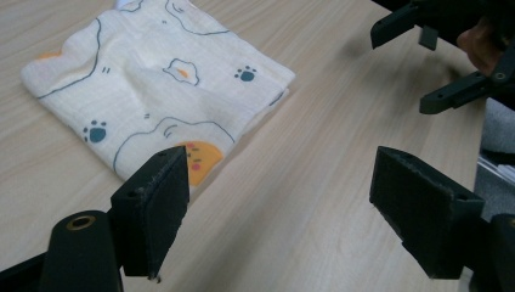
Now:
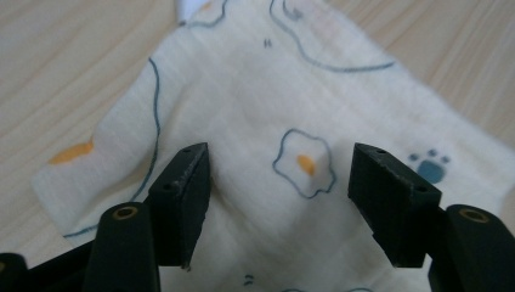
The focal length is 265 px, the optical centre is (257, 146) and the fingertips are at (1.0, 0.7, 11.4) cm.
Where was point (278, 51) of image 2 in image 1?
[170, 26]
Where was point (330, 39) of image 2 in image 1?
[198, 21]
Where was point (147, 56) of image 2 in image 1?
[95, 16]
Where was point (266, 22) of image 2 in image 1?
[163, 12]
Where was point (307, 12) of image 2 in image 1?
[186, 9]
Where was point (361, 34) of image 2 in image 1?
[213, 19]
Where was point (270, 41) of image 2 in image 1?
[166, 21]
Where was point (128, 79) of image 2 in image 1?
[83, 23]
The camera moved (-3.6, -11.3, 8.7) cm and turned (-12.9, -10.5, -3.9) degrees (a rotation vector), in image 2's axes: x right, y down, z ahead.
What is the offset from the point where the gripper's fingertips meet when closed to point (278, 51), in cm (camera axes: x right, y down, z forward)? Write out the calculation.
In image 1: (170, 26)
Lens distortion: small
With the camera's turn undone = (170, 26) rotated by (12.9, 10.5, 3.9) degrees = (224, -53)
Disparity in y = -53 - 51 = -104 px
Pixels from centre = -53 - 146 = -199 px
Depth = (focal length * move down - pixels from centre * move ahead) / disparity = (265 * (-11.3) - (-199) * 8.7) / (-104) = (-2994.5 - (-1731.3)) / (-104) = -1263.2 / (-104) = 12.1 cm
Right of the camera = (x - centre x) * depth / focal length = (278 - 257) * 12.1 / 265 = 1.0 cm
Down from the camera = (y - centre y) * depth / focal length = (51 - 146) * 12.1 / 265 = -4.3 cm
Offset = (right, down, depth) - fingertips = (1.0, -4.3, 12.1) - (1.0, 0.7, 11.4) = (0.0, -5.0, 0.7) cm
Would the fingertips close on that exact spot? no
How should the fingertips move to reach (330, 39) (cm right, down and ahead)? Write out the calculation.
In image 1: (198, 21)
Lens distortion: small
With the camera's turn undone = (198, 21) rotated by (12.9, 10.5, 3.9) degrees = (255, -61)
Disparity in y = -61 - 39 = -100 px
Pixels from centre = -61 - 146 = -207 px
Depth = (focal length * move down - pixels from centre * move ahead) / disparity = (265 * (-11.3) - (-207) * 8.7) / (-100) = (-2994.5 - (-1800.9)) / (-100) = -1193.6 / (-100) = 11.9 cm
Right of the camera = (x - centre x) * depth / focal length = (330 - 257) * 11.9 / 265 = 3.3 cm
Down from the camera = (y - centre y) * depth / focal length = (39 - 146) * 11.9 / 265 = -4.8 cm
Offset = (right, down, depth) - fingertips = (3.3, -4.8, 11.9) - (1.0, 0.7, 11.4) = (2.3, -5.5, 0.5) cm
Would the fingertips close on that exact spot? no
